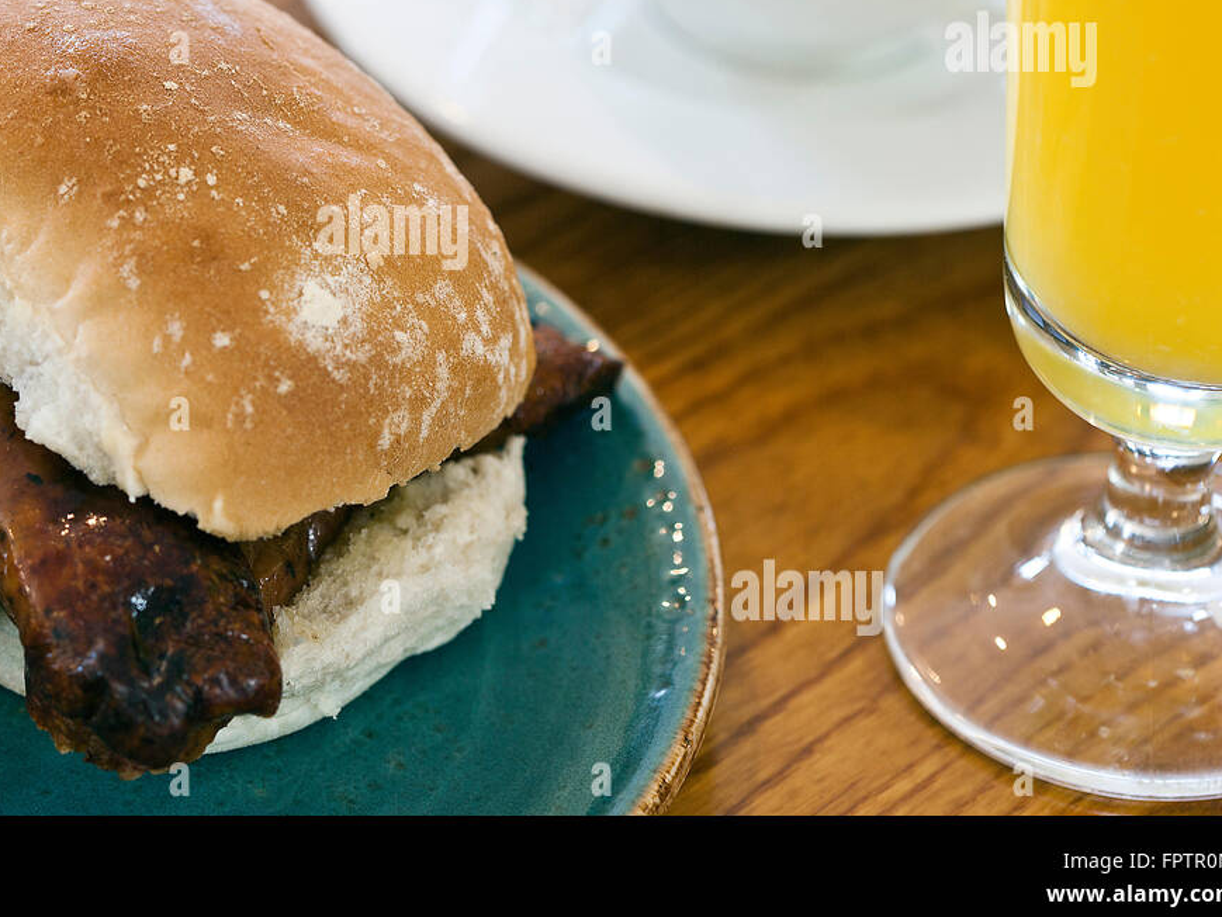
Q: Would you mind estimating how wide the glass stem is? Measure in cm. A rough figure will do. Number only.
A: 2
